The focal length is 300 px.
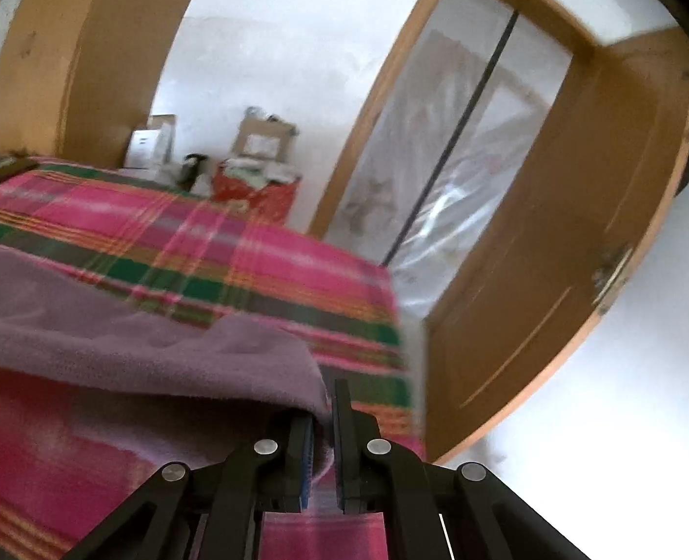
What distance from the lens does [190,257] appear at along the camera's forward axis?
282mm

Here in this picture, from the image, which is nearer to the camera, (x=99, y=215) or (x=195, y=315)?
(x=195, y=315)

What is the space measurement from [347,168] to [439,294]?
1001mm

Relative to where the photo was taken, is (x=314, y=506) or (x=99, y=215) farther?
(x=99, y=215)

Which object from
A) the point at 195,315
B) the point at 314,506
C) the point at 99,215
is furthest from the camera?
the point at 99,215

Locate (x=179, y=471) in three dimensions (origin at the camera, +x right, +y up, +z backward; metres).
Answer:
(-0.043, -0.050, -0.058)

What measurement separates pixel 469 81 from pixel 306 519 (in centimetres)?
170.0

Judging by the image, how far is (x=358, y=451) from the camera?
0.249ft

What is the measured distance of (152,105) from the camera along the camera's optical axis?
105.3cm

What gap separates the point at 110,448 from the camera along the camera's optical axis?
0.358ft

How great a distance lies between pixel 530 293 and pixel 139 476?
3.539ft

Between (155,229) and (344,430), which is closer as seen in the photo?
(344,430)

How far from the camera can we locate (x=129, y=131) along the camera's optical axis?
0.98 m

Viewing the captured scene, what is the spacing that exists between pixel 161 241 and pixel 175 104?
4.099 ft

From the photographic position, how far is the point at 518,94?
1.17 meters

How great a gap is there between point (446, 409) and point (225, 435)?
1.11 metres

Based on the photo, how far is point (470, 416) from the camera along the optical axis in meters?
0.87

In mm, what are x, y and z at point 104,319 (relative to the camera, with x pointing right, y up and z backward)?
(-159, -22, -152)

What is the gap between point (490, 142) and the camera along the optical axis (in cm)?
133.6

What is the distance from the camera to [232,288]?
0.27 m

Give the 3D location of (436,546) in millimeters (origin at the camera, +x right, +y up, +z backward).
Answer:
(20, -52, -40)

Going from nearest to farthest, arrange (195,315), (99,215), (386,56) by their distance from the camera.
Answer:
(195,315) < (99,215) < (386,56)

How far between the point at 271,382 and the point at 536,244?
1164 millimetres
